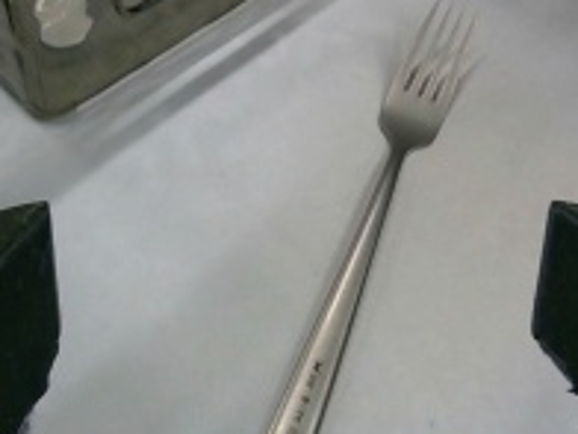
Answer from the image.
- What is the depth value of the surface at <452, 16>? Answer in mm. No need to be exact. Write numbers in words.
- Two hundred ninety millimetres.
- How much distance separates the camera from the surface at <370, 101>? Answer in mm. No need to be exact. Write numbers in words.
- Two hundred fifty-three millimetres.
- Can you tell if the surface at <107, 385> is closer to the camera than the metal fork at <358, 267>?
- Yes.
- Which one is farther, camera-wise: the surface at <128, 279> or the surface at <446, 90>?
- The surface at <446, 90>.
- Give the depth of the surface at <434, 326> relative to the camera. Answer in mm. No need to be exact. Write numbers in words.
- Two hundred seven millimetres.
